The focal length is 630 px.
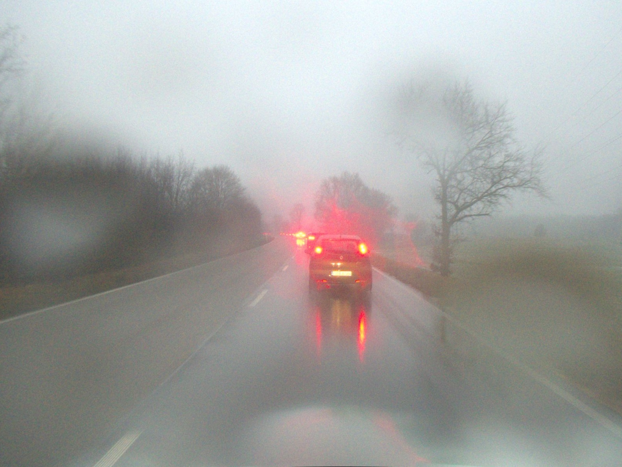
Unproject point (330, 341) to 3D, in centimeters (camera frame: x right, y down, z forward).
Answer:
(49, 252, 1542)

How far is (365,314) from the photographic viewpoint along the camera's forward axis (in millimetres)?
15402

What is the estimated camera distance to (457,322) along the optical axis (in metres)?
11.0

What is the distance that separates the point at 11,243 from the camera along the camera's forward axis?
20017 mm

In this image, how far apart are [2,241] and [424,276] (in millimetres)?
13453

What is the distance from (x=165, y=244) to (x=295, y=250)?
27.6 feet

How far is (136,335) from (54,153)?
1891 cm

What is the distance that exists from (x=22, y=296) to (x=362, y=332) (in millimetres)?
8255

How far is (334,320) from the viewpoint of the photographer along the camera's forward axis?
15449 millimetres

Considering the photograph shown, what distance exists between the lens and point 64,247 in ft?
86.3

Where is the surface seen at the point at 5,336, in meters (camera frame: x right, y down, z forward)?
(-4.39, 1.41, 9.25)

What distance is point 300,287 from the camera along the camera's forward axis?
1555 cm

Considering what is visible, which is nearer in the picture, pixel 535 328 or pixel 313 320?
pixel 535 328

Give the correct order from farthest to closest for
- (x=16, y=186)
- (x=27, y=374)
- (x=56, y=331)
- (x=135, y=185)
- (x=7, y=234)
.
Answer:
(x=16, y=186) → (x=135, y=185) → (x=7, y=234) → (x=56, y=331) → (x=27, y=374)

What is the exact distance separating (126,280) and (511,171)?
2016 cm

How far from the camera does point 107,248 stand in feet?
101

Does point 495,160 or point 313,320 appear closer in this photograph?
point 313,320

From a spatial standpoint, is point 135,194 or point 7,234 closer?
point 7,234

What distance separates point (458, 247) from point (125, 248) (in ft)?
55.4

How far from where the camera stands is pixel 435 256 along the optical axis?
3263 centimetres

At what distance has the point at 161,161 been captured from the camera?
45154 millimetres

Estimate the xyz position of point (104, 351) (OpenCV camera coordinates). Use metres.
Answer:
(-2.67, 1.46, 8.29)

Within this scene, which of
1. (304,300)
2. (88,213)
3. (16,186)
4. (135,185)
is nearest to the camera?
(304,300)
